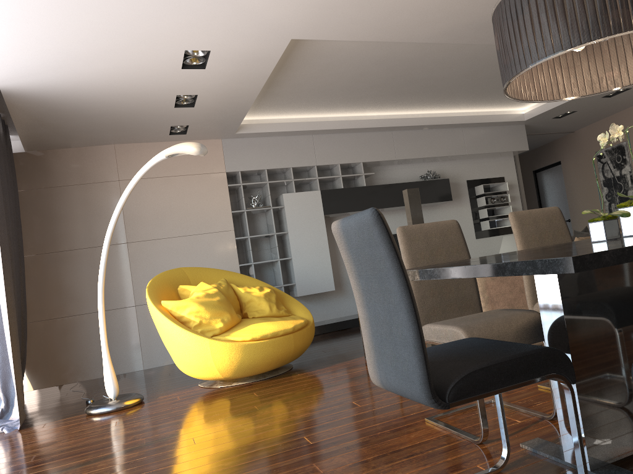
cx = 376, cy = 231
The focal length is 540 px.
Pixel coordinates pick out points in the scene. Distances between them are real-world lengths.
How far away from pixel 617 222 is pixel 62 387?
5.59m

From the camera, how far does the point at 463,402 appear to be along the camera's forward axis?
4.86ft

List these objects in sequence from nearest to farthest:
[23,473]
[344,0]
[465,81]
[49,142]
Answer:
[23,473] < [344,0] < [49,142] < [465,81]

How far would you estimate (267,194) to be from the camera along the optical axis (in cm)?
669

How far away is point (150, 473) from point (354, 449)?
958mm

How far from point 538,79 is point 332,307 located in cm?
547

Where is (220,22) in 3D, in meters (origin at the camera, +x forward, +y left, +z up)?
(3.56, 1.01, 1.37)

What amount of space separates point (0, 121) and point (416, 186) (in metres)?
4.72

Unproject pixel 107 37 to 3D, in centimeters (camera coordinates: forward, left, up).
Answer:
(353, 174, 126)

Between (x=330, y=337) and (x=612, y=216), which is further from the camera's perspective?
(x=330, y=337)

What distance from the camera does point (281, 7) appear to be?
11.4 ft

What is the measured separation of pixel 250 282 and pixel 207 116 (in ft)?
5.76

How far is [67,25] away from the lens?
3.30 metres

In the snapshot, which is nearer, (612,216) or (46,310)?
(612,216)

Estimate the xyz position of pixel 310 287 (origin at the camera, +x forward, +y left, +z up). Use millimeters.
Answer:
(6715, 820, -697)

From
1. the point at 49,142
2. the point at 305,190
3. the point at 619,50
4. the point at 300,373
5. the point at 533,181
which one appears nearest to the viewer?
the point at 619,50

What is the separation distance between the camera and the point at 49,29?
3.32 m

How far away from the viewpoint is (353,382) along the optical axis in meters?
3.75

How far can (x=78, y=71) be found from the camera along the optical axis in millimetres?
3984

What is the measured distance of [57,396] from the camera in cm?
502

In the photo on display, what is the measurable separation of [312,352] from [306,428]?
99.9 inches

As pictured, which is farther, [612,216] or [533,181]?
[533,181]

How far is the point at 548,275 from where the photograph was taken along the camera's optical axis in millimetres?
1886
